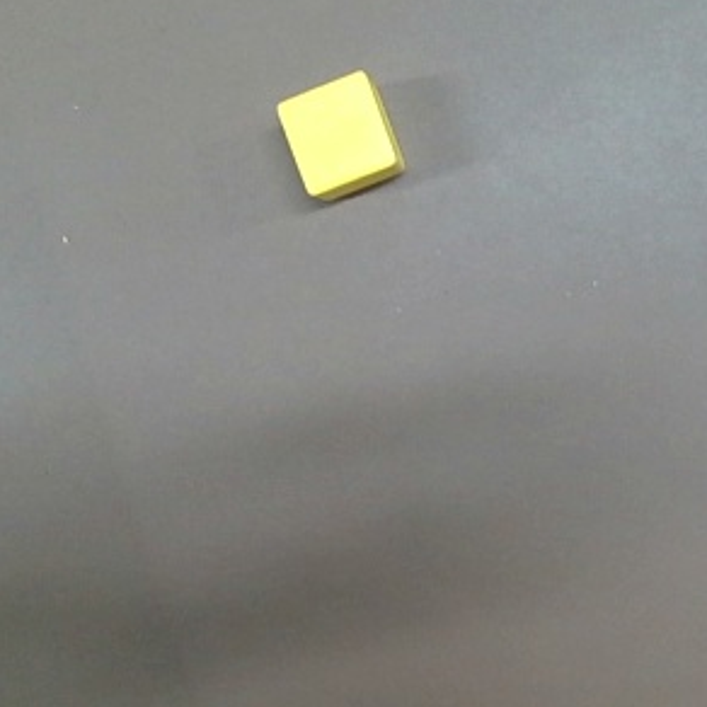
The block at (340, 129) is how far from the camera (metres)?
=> approx. 0.483m
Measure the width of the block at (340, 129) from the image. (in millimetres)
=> approx. 53mm
